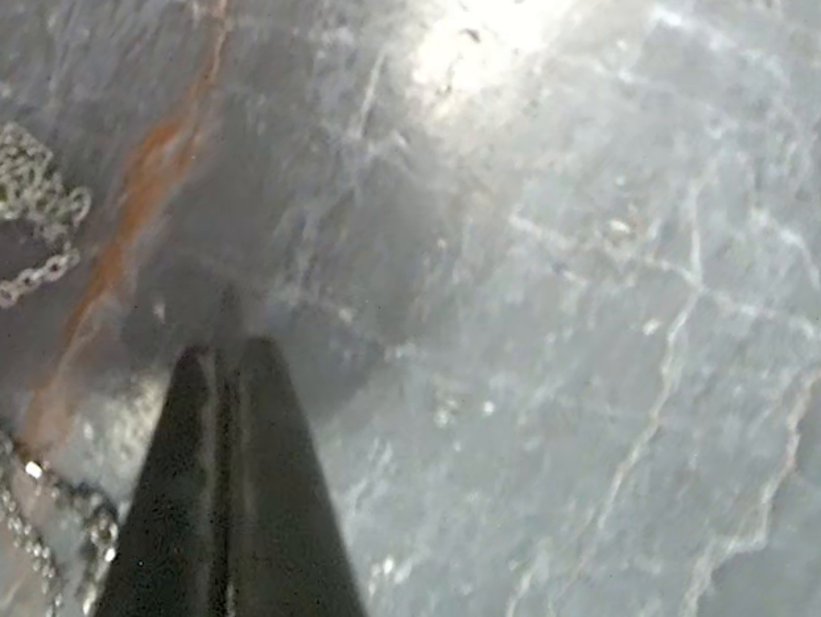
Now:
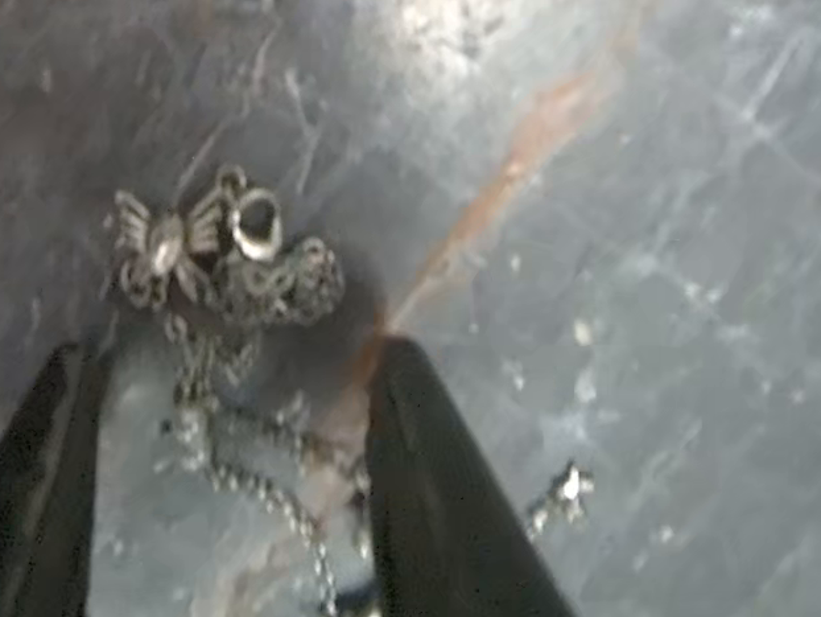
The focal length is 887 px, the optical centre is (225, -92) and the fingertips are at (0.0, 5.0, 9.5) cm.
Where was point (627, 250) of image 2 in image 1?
[269, 284]
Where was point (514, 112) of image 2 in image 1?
[119, 165]
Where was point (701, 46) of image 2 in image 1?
[289, 76]
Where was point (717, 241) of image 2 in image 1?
[358, 262]
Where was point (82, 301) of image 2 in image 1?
out of view
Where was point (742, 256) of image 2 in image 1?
[389, 275]
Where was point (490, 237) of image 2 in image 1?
[128, 288]
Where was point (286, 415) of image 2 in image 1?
out of view
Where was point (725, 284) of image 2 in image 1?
[379, 305]
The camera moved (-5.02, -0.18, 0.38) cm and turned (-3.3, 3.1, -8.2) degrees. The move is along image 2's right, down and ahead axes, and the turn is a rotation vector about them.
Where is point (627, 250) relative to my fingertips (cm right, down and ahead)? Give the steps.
Same point in image 1: (269, 284)
Lens distortion: small
Without the rotation = (269, 284) rotated by (3.3, -3.1, 8.2) degrees = (171, 224)
Shift in x = 171 − 627 = -456 px
Pixels from centre = 171 − 225 = -54 px
Depth = (focal length × move right − pixels from centre × move ahead) ÷ shift = (887 × (-5.02) − (-54) × 0.38) ÷ (-456) = (-4452.74 − (-20.52)) ÷ (-456) = -4432.22 ÷ (-456) = 9.7 cm
Right of the camera ≈ 4.4 cm
Down from the camera ≈ 3.5 cm
Offset = (right, down, depth) − fingertips = (4.4, 3.5, 9.7) − (0.0, 5.0, 9.5) = (4.4, -1.5, 0.2) cm
Between the fingers? maybe
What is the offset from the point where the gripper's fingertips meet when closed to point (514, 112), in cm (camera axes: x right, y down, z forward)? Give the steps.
Same point in image 1: (119, 165)
Lens distortion: small
Without the rotation = (119, 165) rotated by (3.3, -3.1, 8.2) degrees = (40, 92)
Shift in x = 40 − 514 = -474 px
Pixels from centre = 40 − 225 = -185 px
Depth = (focal length × move right − pixels from centre × move ahead) ÷ shift = (887 × (-5.02) − (-185) × 0.38) ÷ (-474) = (-4452.74 − (-70.3)) ÷ (-474) = -4382.44 ÷ (-474) = 9.2 cm
Right of the camera = (x − centre x) × depth ÷ focal length = (514 − 225) × 9.2 ÷ 887 = 3.0 cm
Down from the camera = (y − centre y) × depth ÷ focal length = (112 − (-92)) × 9.2 ÷ 887 = 2.1 cm
Offset = (right, down, depth) − fingertips = (3.0, 2.1, 9.2) − (0.0, 5.0, 9.5) = (3.0, -2.9, -0.3) cm
Between the fingers? no
